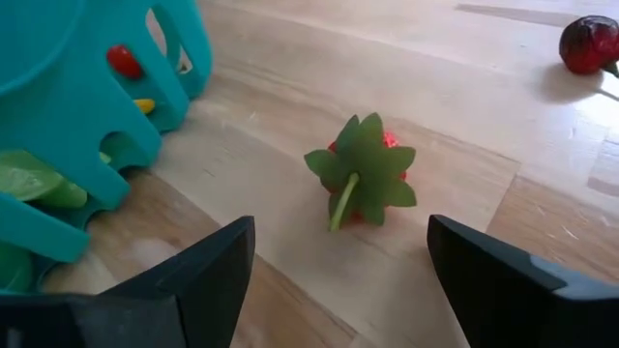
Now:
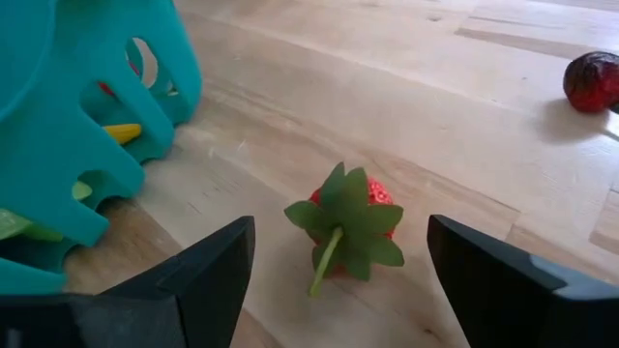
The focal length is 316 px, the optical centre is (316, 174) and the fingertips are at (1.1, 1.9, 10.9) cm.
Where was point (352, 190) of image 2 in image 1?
[367, 137]
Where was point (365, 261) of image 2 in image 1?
[379, 205]
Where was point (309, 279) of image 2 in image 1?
[327, 223]
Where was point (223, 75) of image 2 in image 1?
[231, 54]
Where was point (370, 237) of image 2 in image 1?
[385, 181]
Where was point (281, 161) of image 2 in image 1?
[291, 128]
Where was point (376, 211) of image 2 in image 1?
[390, 154]
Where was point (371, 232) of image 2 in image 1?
[385, 176]
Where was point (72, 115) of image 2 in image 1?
[98, 77]
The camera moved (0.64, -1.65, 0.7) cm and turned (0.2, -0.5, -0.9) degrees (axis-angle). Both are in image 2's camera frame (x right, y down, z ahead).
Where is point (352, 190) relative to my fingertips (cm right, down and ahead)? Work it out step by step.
Match in image 1: (367, 137)
Lens distortion: small
Without the rotation = (367, 137) rotated by (-0.2, 0.5, 0.9) degrees = (370, 139)
Disparity in y = 139 - 190 = -51 px
Pixels from centre = 139 - 174 = -35 px
Depth = (focal length * move down - pixels from centre * move ahead) / disparity = (316 * (-1.65) - (-35) * 0.7) / (-51) = (-521.4 - (-24.5)) / (-51) = -496.9 / (-51) = 9.7 cm
Right of the camera = (x - centre x) * depth / focal length = (352 - 316) * 9.7 / 316 = 1.1 cm
Down from the camera = (y - centre y) * depth / focal length = (190 - 174) * 9.7 / 316 = 0.5 cm
From the fingertips = (right, down, depth) - fingertips = (1.1, 0.5, 9.7) - (1.1, 1.9, 10.9) = (0.0, -1.4, -1.2) cm
Between the fingers? maybe
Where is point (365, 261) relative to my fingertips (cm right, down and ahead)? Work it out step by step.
Match in image 1: (379, 205)
Lens distortion: small
Without the rotation = (379, 205) rotated by (-0.2, 0.5, 0.9) degrees = (381, 207)
Disparity in y = 207 - 261 = -54 px
Pixels from centre = 207 - 174 = 33 px
Depth = (focal length * move down - pixels from centre * move ahead) / disparity = (316 * (-1.65) - 33 * 0.7) / (-54) = (-521.4 - 23.1) / (-54) = -544.5 / (-54) = 10.1 cm
Right of the camera = (x - centre x) * depth / focal length = (365 - 316) * 10.1 / 316 = 1.6 cm
Down from the camera = (y - centre y) * depth / focal length = (261 - 174) * 10.1 / 316 = 2.8 cm
From the fingertips = (right, down, depth) - fingertips = (1.6, 2.8, 10.1) - (1.1, 1.9, 10.9) = (0.5, 0.9, -0.8) cm
Between the fingers? yes
